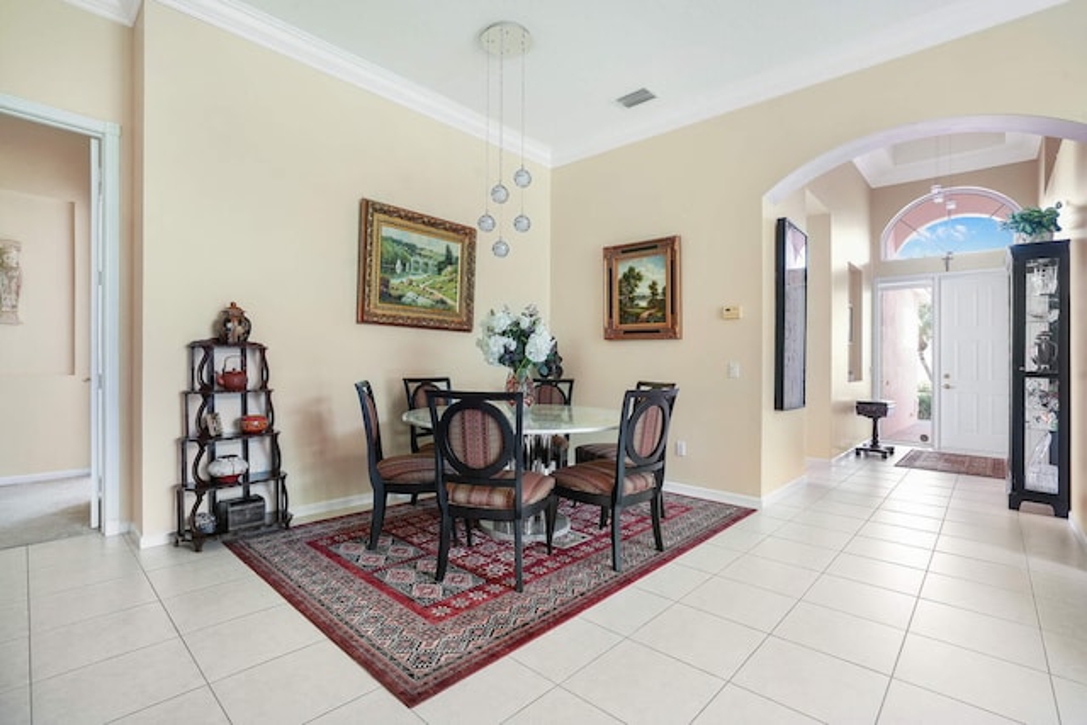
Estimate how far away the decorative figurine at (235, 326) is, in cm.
322.3
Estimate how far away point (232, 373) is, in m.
3.18
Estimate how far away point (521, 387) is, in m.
3.44
